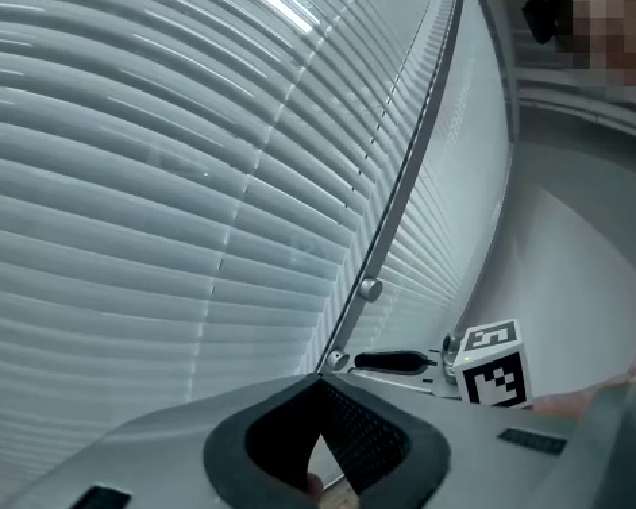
the spot at pixel <262, 107> depth estimate - 0.160 meters
less depth (the spot at pixel <216, 300> vs the spot at pixel <435, 142>) - The spot at pixel <216, 300>
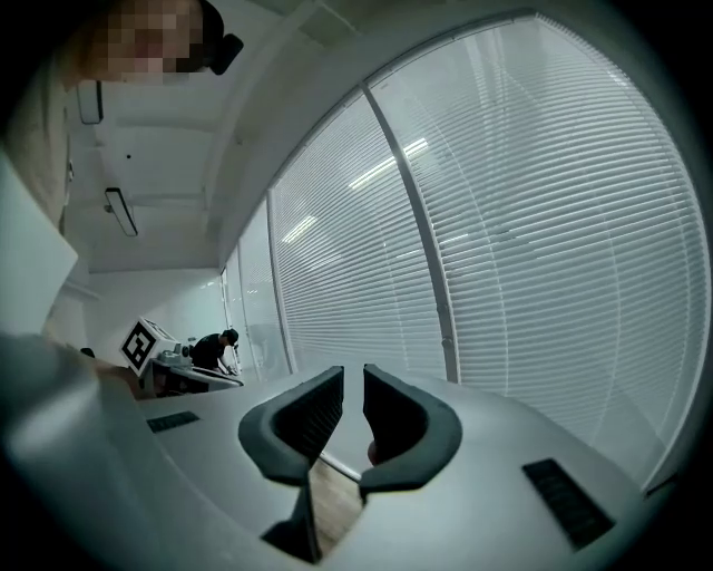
the spot at pixel <419, 219> depth estimate - 0.532 meters
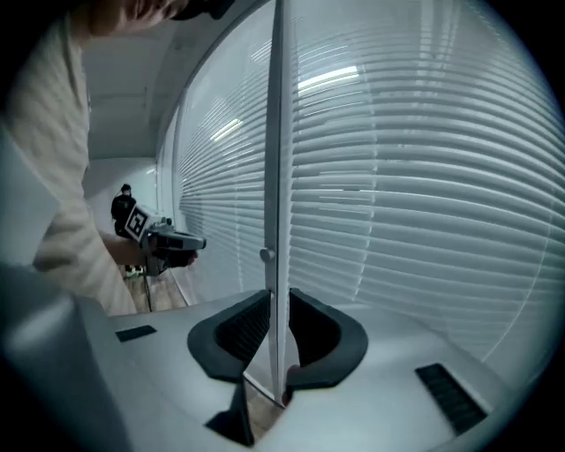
the spot at pixel <386, 329> depth estimate - 0.175 meters
